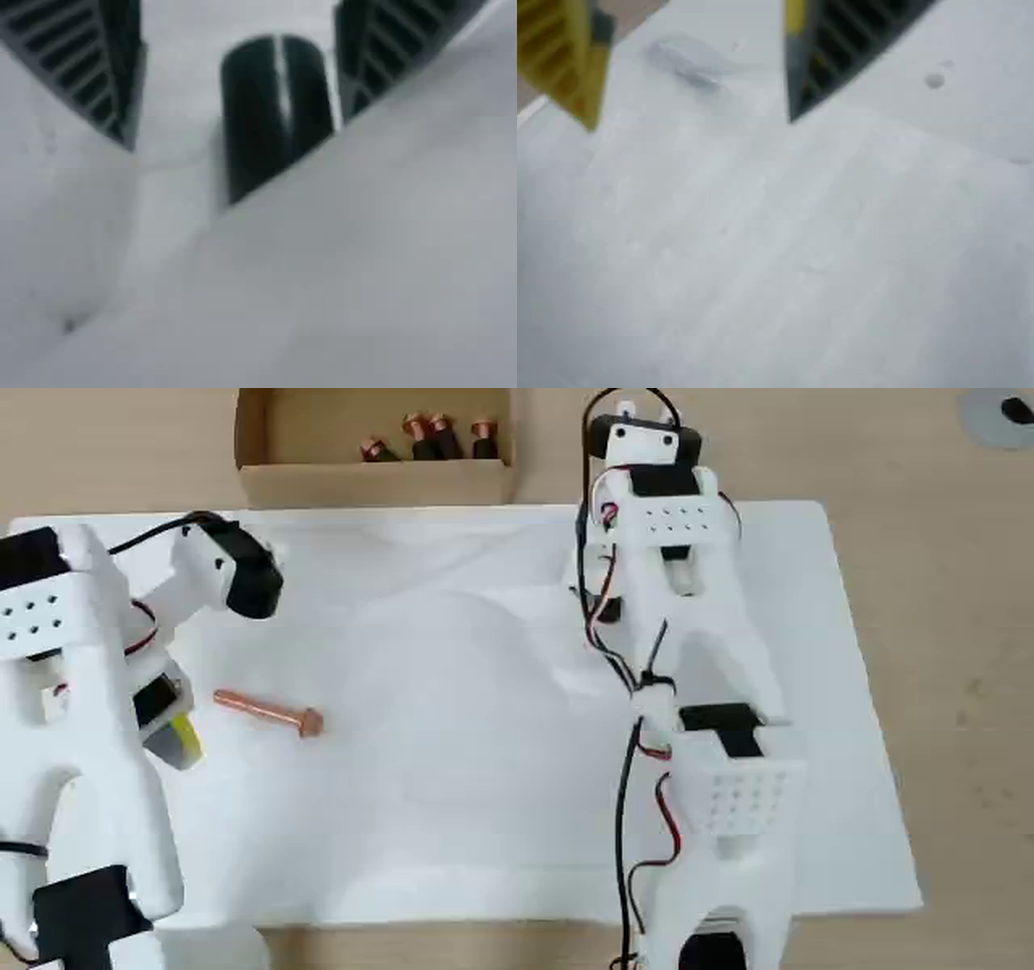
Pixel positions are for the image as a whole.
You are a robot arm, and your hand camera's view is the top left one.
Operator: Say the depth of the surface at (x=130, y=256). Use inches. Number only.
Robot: 6.1
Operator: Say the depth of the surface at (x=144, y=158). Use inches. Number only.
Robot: 5.5
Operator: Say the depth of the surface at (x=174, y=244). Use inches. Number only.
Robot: 5.9
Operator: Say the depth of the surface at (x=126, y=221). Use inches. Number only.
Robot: 5.9
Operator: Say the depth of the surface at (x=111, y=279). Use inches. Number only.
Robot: 6.3
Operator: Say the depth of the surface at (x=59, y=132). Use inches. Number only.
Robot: 5.5
